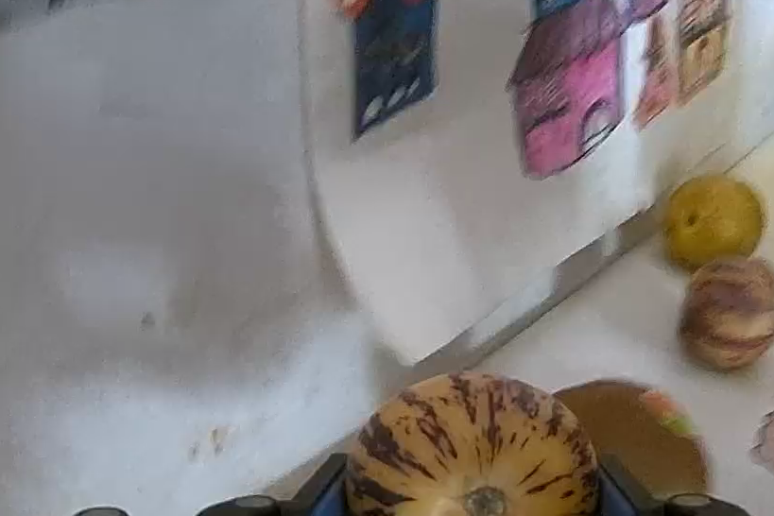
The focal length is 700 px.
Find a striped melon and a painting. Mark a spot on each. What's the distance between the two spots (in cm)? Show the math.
Striped melon: at (473, 475), depth ≈ 12.6 cm
Painting: at (567, 79), depth ≈ 28.3 cm
Gap across the image ≈ 13.1 cm
Depth gap = 28.3 - 12.6 = 15.7 cm
Straight-line distance = √(gap across the image² + depth gap²) = √(13.1² + 15.7²) = 20.4 cm
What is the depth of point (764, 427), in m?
0.274
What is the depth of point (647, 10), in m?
0.309
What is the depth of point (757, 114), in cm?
51.8
